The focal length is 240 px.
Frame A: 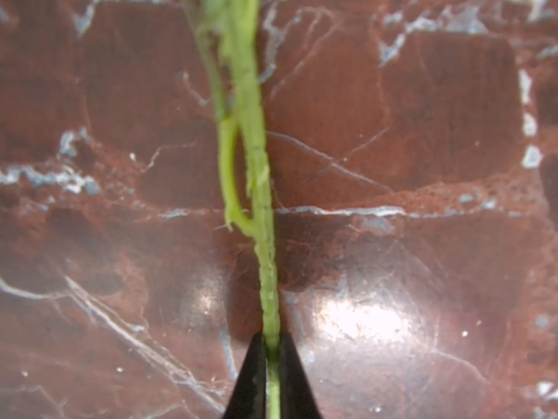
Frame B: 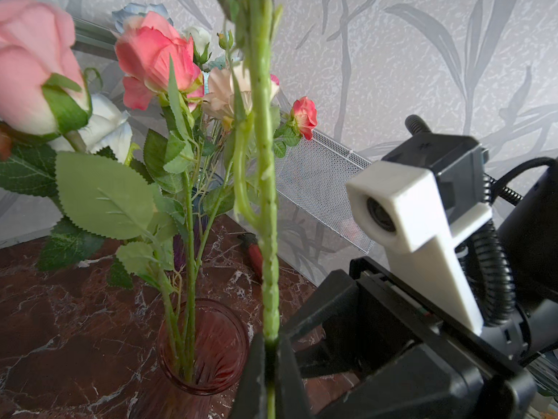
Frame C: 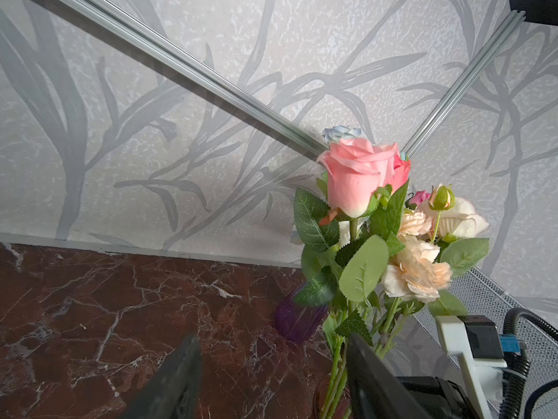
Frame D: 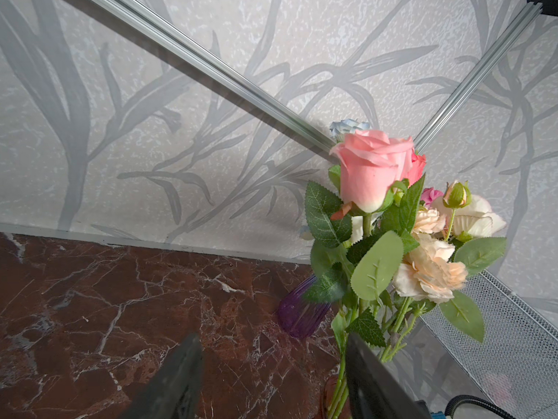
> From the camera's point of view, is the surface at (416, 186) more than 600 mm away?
no
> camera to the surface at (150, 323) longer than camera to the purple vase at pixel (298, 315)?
no
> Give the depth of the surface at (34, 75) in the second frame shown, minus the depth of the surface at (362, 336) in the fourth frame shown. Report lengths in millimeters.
-94 mm
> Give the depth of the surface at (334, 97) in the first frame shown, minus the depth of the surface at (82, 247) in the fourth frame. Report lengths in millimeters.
-378 mm
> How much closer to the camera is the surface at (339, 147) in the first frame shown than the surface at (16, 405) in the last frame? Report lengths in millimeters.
191 mm
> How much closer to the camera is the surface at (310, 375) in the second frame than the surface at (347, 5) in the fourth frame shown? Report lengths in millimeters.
314 mm
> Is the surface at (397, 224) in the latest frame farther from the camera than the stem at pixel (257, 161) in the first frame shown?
yes
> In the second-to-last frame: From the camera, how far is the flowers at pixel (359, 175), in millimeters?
185 mm
